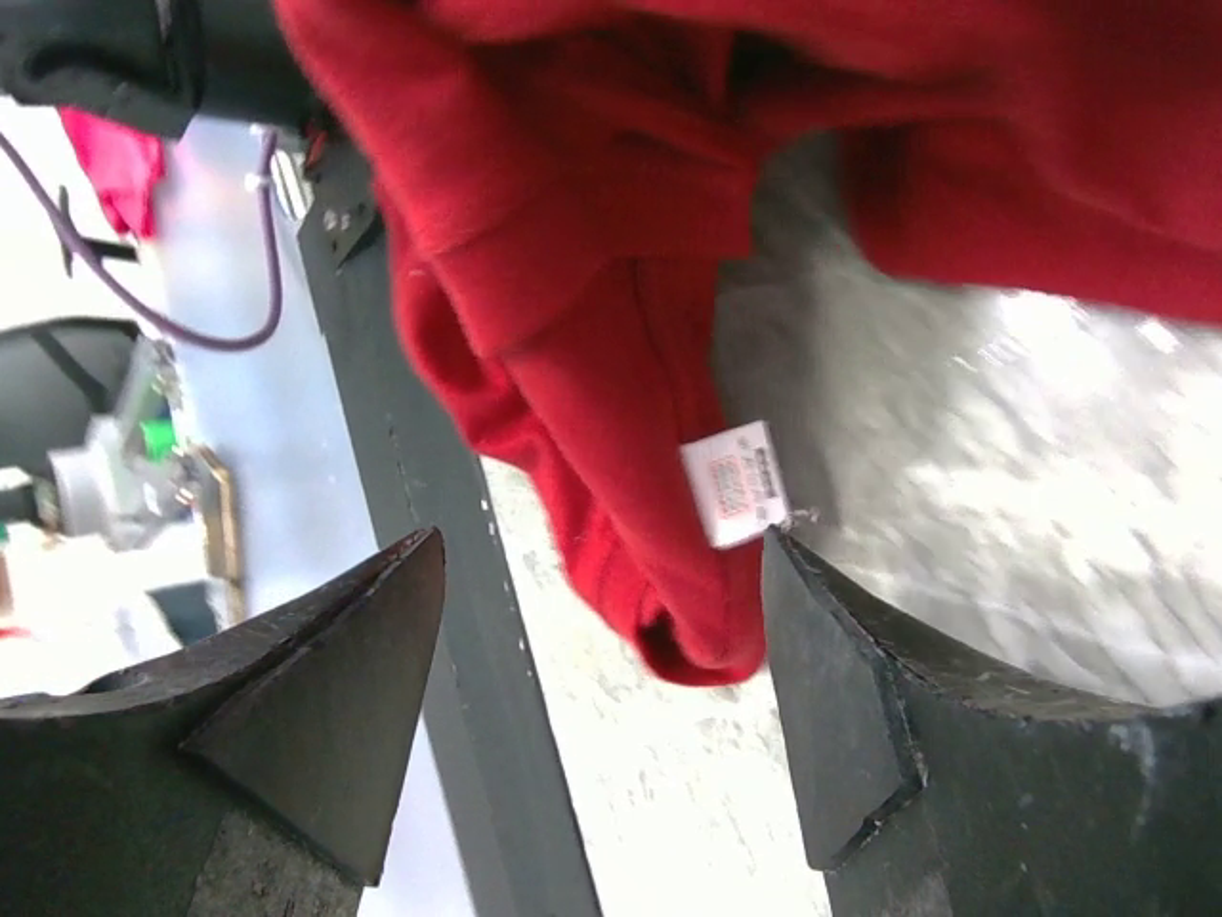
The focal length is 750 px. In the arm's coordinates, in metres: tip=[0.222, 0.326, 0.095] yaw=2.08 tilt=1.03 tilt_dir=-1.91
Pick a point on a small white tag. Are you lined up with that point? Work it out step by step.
Small white tag: pixel (732, 467)
Where the gripper would land if it went straight down: (767, 504)
Error right in the image: about -0.006 m
Error up in the image: about 0.009 m
Image right, in the arm's axes = (cos(yaw), sin(yaw)) = (cos(2.08), sin(2.08)) = (-0.487, 0.873)
Image up, in the arm's axes = (-sin(yaw), cos(yaw)) = (-0.873, -0.487)
Move = error right * image right + error up * image up = -0.006 * (-0.487, 0.873) + 0.009 * (-0.873, -0.487) = (-0.005, -0.010) m
New position = tip + move = (0.222, 0.326) + (-0.005, -0.010) = (0.217, 0.316) m
Distance to move = sqrt((-0.005)^2 + (-0.010)^2) = 0.011 m
Lined up (within 0.02 m)? 0.011 < 0.02, so yes
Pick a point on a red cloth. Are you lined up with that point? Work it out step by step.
Red cloth: pixel (566, 151)
Where the gripper would land if it went straight down: (767, 504)
Error right in the image: about -0.007 m
Error up in the image: about 0.075 m
Image right, in the arm's axes = (cos(yaw), sin(yaw)) = (cos(2.08), sin(2.08)) = (-0.487, 0.873)
Image up, in the arm's axes = (-sin(yaw), cos(yaw)) = (-0.873, -0.487)
Move = error right * image right + error up * image up = -0.007 * (-0.487, 0.873) + 0.075 * (-0.873, -0.487) = (-0.062, -0.043) m
New position = tip + move = (0.222, 0.326) + (-0.062, -0.043) = (0.160, 0.283) m
Distance to move = sqrt((-0.062)^2 + (-0.043)^2) = 0.075 m
Lined up (within 0.02 m)? 0.075 >= 0.02, so no
